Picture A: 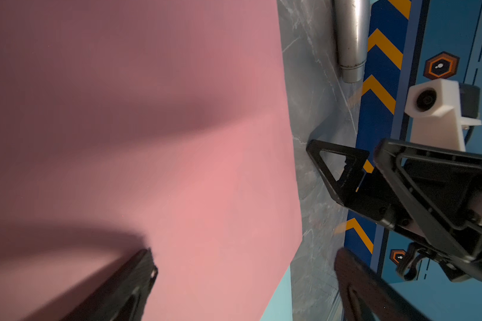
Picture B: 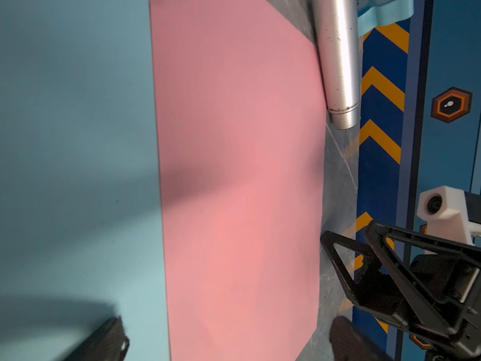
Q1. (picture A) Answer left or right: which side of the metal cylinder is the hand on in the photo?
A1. left

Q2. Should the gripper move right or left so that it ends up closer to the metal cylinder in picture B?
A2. right

